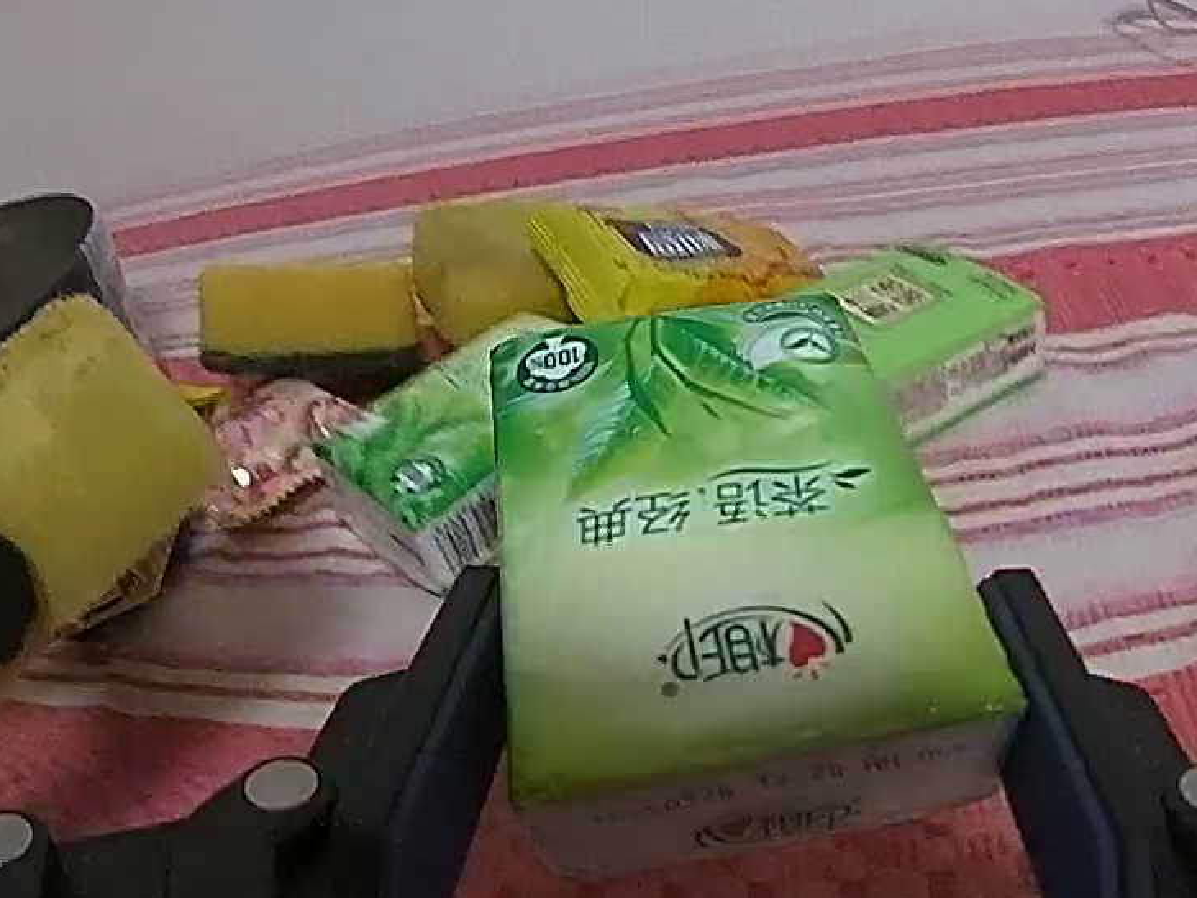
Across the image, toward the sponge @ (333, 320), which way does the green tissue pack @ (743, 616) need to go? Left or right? left
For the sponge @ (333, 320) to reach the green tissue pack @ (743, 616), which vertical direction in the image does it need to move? down
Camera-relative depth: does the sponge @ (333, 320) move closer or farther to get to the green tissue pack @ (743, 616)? closer
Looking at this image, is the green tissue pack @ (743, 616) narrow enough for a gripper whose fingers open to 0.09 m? yes
